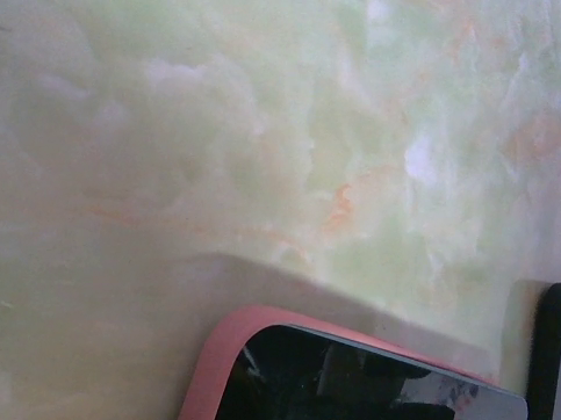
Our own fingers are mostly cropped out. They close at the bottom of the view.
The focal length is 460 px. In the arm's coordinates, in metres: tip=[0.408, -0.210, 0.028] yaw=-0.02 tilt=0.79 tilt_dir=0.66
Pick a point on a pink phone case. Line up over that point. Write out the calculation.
Pink phone case: at (209, 378)
Spot straight below the gripper: (224, 409)
Error right in the picture: about -0.003 m
Error up in the picture: about 0.007 m
Picture right, in the arm's axes = (cos(yaw), sin(yaw)) = (cos(-0.02), sin(-0.02)) = (1.000, -0.020)
Picture up, in the arm's axes = (-sin(yaw), cos(yaw)) = (0.020, 1.000)
Move = error right * picture right + error up * picture up = -0.003 * (1.000, -0.020) + 0.007 * (0.020, 1.000) = (-0.003, 0.007) m
Target = tip + move = (0.408, -0.210) + (-0.003, 0.007) = (0.405, -0.203) m
Distance to move = sqrt((-0.003)^2 + 0.007^2) = 0.008 m
Lined up before the move (within 0.02 m)? 0.008 < 0.02, so yes
